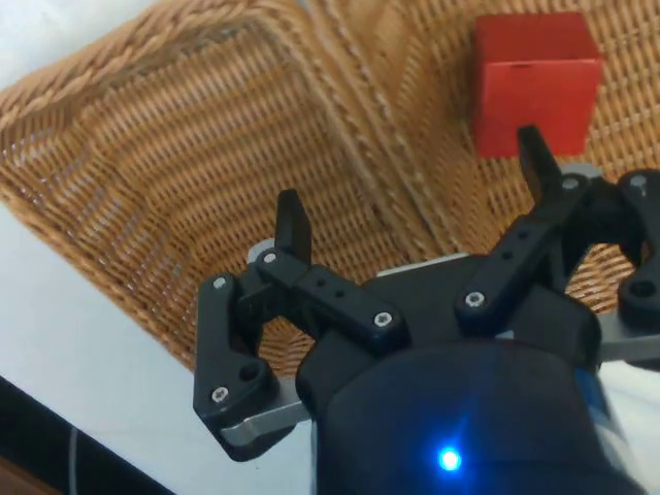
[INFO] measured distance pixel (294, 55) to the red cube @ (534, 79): 11 centimetres
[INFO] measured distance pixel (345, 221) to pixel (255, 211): 6 centimetres
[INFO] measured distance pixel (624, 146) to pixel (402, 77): 15 centimetres
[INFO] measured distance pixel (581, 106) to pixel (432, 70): 8 centimetres
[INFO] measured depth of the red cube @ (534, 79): 28 centimetres
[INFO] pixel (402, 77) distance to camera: 30 centimetres
